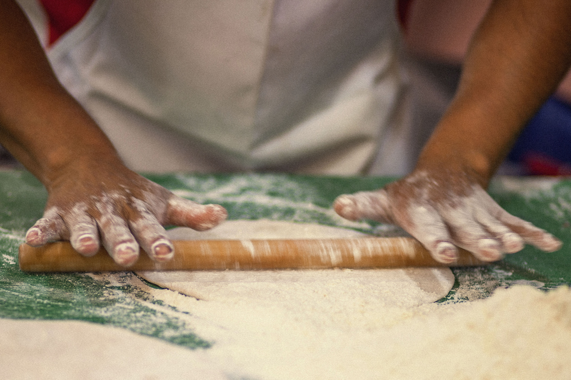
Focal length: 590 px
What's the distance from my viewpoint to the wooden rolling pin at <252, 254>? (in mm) 536 mm
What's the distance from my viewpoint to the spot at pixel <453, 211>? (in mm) 559 mm
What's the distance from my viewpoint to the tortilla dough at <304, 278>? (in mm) 533 mm
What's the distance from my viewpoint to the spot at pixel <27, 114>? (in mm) 597 mm
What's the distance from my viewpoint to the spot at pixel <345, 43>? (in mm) 792 mm
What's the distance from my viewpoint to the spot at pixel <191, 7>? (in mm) 710 mm
